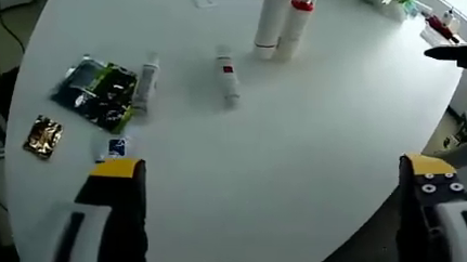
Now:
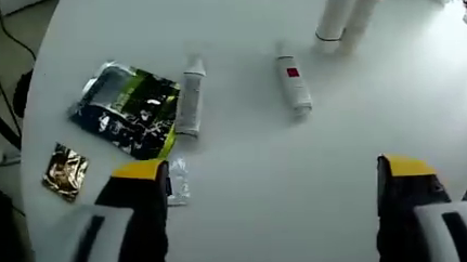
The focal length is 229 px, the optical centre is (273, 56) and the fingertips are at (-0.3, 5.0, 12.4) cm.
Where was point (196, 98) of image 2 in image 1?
[149, 82]
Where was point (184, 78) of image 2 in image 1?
[142, 69]
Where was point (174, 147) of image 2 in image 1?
[131, 120]
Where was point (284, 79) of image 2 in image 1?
[220, 74]
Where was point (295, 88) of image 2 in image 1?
[227, 81]
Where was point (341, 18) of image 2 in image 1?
[275, 28]
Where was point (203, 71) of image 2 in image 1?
[157, 65]
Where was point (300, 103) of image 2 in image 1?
[230, 93]
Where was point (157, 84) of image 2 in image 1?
[123, 74]
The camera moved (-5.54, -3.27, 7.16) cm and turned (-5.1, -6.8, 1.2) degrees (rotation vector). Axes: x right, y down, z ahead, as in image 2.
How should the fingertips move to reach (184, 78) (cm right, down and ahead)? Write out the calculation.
In image 1: (142, 69)
Lens distortion: large, but it has little effect on this depth
Corrected for the turn = (142, 69) rotated by (5.1, 6.8, -1.2) degrees = (176, 51)
Shift in y = 51 - 78 = -27 px
Pixels from centre = 51 - 56 = -5 px
Depth = (focal length * move down - pixels from centre * move ahead) / shift = (229 * (-3.27) - (-5) * 7.16) / (-27) = (-748.83 - (-35.8)) / (-27) = -713.03 / (-27) = 26.4 cm
Right of the camera ≈ -10.9 cm
Down from the camera ≈ 2.7 cm
From the fingertips = (right, down, depth) - fingertips = (-10.9, 2.7, 26.4) - (-0.3, 5.0, 12.4) = (-10.6, -2.3, 14.0) cm
Between the fingers? no
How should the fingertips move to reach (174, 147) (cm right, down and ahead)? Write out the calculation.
In image 1: (131, 120)
Lens distortion: large, but it has little effect on this depth
Corrected for the turn = (131, 120) rotated by (5.1, 6.8, -1.2) degrees = (170, 98)
Shift in y = 98 - 147 = -49 px
Pixels from centre = 98 - 56 = 42 px
Depth = (focal length * move down - pixels from centre * move ahead) / shift = (229 * (-3.27) - 42 * 7.16) / (-49) = (-748.83 - 300.72) / (-49) = -1049.55 / (-49) = 21.4 cm
Right of the camera ≈ -10.5 cm
Down from the camera ≈ 9.7 cm
From the fingertips = (right, down, depth) - fingertips = (-10.5, 9.7, 21.4) - (-0.3, 5.0, 12.4) = (-10.2, 4.7, 9.0) cm
Between the fingers? no
